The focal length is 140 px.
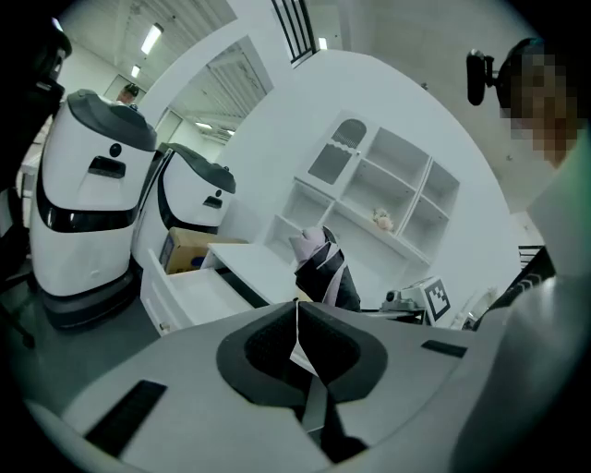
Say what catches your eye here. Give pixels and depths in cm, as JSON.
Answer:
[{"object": "drawer", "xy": [196, 292], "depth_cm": 44.4}, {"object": "umbrella", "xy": [326, 272], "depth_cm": 18.7}]

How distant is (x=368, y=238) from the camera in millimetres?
975

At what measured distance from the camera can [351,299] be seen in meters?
0.182

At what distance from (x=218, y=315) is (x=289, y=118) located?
66.81 inches

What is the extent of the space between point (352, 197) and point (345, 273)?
3.142ft

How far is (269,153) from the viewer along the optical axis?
121.7cm

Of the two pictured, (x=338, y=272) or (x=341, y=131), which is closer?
(x=338, y=272)

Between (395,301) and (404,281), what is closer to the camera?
(395,301)

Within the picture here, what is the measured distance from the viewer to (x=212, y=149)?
4627mm

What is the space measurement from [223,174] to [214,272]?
0.646 metres

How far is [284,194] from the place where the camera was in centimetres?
89.5

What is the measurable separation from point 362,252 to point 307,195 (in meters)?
0.597

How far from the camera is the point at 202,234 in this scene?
2.451 ft

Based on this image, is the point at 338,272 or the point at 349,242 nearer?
the point at 338,272

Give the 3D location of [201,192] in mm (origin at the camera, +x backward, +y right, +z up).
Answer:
(-753, -590, 271)

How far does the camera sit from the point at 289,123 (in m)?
1.185

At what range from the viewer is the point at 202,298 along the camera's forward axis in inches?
17.22

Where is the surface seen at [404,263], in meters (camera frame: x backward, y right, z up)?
(-0.895, 0.825, -0.212)
